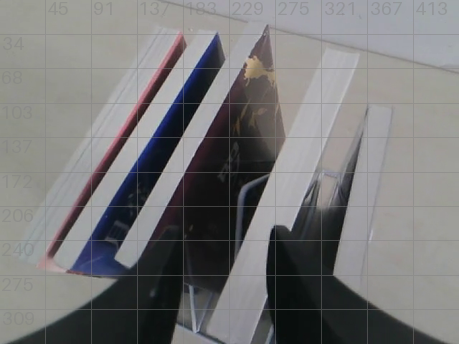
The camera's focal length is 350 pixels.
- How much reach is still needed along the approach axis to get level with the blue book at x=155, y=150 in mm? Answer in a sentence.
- Looking down the gripper's axis, the fingertips are behind the blue book at x=155, y=150 by 74 millimetres.
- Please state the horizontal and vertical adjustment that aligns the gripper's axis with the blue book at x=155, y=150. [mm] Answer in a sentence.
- The alignment correction needed for the blue book at x=155, y=150 in the end effector's frame is 37 millimetres to the left and 10 millimetres up.
